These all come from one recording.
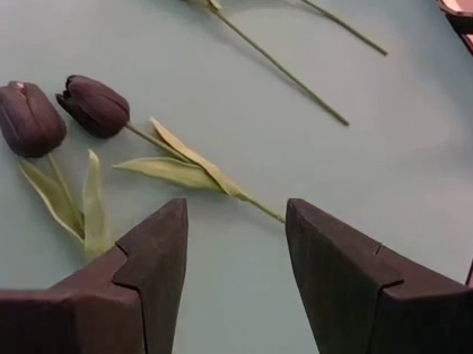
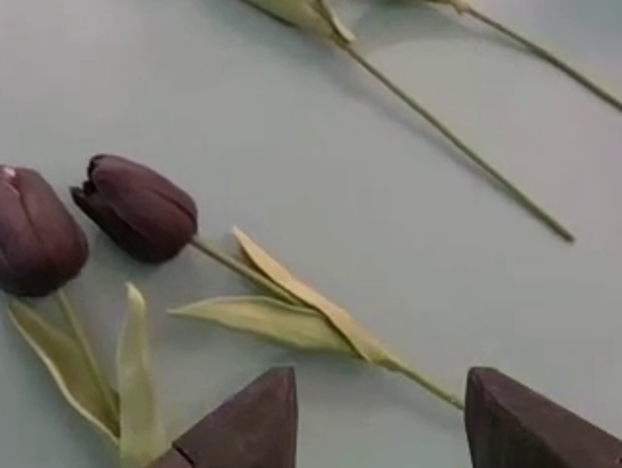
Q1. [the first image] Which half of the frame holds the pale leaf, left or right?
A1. left

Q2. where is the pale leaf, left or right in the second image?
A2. left

